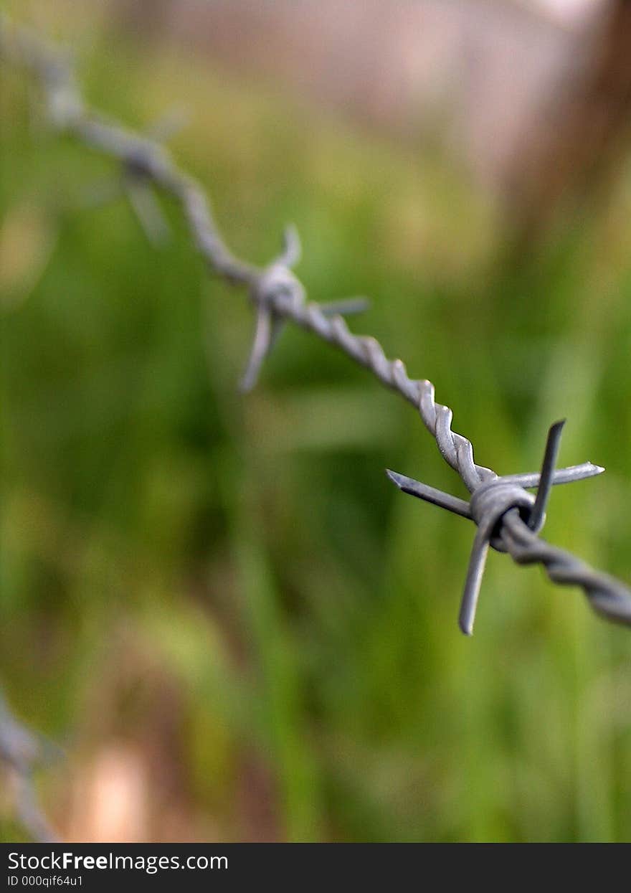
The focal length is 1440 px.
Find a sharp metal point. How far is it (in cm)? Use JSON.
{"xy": [546, 476], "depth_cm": 20.7}
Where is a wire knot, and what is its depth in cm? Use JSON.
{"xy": [496, 509], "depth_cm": 21.7}
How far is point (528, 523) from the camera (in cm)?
21.9
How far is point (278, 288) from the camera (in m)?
0.320
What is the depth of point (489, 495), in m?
0.220
